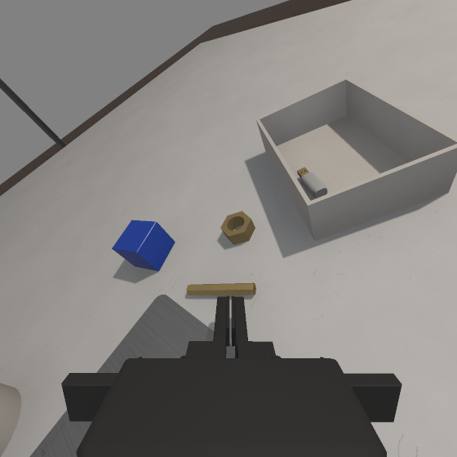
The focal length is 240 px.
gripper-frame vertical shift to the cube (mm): up 22
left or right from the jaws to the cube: left
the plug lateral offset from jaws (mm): right 72
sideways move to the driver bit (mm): left 6
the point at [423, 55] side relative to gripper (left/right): right
